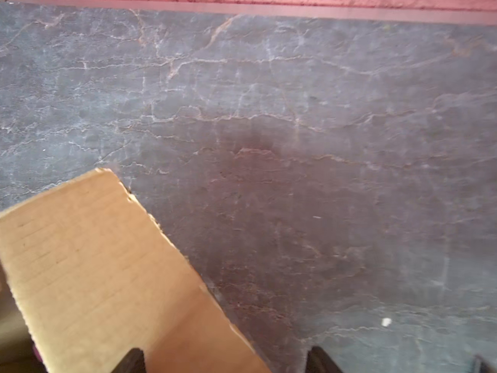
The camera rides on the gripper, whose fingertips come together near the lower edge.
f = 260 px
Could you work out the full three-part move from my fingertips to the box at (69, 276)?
left by 0.061 metres, then up by 0.020 metres, then forward by 0.024 metres
